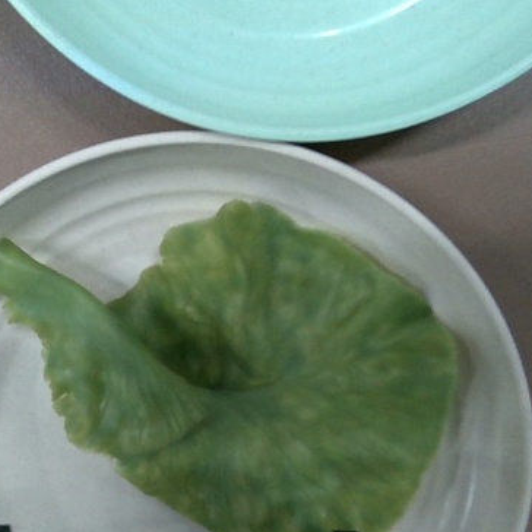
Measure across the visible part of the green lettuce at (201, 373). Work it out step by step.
Physical span ~ 9.5 cm
Endpoints: (136, 486), (290, 220)
Span in the image = sqrt((290 - 136)**2 + (486 - 220)**2) = 307 px
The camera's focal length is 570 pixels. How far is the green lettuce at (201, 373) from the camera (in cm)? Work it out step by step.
Distance = focal length * physical span / span in the image = 570 * 9.5 / 307 = 17.6 cm
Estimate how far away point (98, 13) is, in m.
0.14
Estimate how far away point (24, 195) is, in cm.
15.4
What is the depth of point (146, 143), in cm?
14.7
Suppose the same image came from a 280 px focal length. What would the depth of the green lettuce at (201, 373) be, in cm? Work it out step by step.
Distance = focal length * physical span / span in the image = 280 * 9.5 / 307 = 8.7 cm
